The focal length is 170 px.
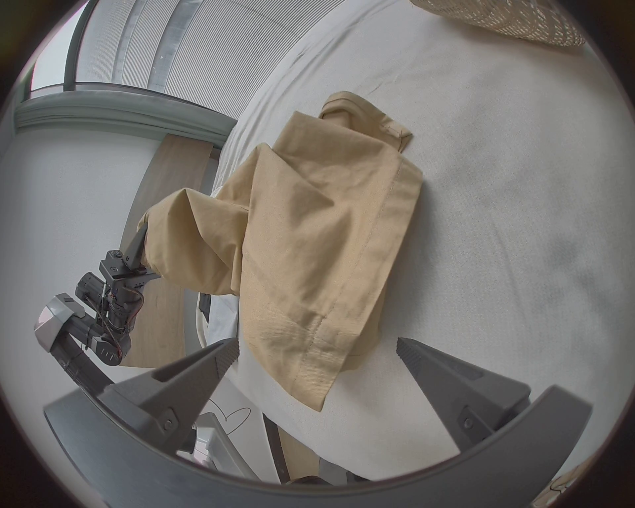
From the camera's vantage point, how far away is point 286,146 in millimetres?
129

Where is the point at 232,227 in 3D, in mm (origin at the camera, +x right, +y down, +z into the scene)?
(-85, -27, 159)

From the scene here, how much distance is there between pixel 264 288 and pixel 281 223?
0.045 m

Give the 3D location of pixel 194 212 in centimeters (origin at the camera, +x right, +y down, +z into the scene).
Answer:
(-12.2, -4.2, 14.6)

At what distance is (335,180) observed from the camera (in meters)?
0.128

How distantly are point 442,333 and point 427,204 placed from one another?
0.305 feet

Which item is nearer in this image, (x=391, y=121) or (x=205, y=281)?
(x=391, y=121)

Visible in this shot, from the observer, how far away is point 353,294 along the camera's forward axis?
0.094 m

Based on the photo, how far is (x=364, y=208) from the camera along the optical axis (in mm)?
112

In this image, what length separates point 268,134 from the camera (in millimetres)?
375

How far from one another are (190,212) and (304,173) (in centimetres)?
12.7

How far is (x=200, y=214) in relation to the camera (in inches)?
5.83

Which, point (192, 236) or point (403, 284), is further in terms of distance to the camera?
point (192, 236)

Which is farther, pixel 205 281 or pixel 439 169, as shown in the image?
pixel 205 281

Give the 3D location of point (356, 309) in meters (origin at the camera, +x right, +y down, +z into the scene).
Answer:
(0.022, 0.030, 0.090)

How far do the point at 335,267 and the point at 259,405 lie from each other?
360 millimetres

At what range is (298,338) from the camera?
9.2 centimetres

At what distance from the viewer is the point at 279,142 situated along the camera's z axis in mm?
131

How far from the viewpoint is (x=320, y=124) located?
0.113 meters

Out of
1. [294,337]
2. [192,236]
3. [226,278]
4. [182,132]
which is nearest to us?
[294,337]

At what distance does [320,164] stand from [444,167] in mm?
98

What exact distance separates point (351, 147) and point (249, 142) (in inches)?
22.21

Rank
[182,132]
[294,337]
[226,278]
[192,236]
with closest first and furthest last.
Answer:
[294,337] < [192,236] < [226,278] < [182,132]
